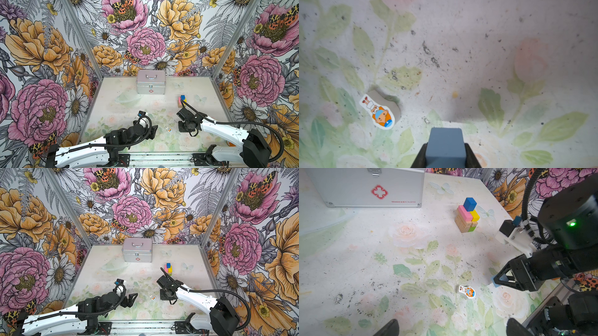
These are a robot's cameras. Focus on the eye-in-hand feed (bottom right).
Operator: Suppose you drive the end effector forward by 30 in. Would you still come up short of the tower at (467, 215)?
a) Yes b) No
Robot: b) No
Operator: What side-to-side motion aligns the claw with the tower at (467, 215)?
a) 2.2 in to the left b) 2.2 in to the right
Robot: b) 2.2 in to the right
